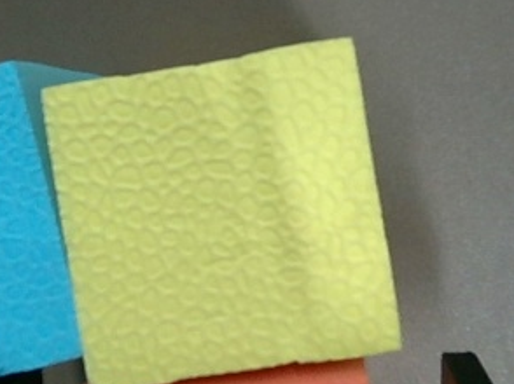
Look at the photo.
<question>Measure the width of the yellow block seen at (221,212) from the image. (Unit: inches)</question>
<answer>I'd put it at 2.3 inches.</answer>
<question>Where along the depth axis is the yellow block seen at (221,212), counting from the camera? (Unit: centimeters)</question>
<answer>Somewhere near 12.5 centimeters.</answer>
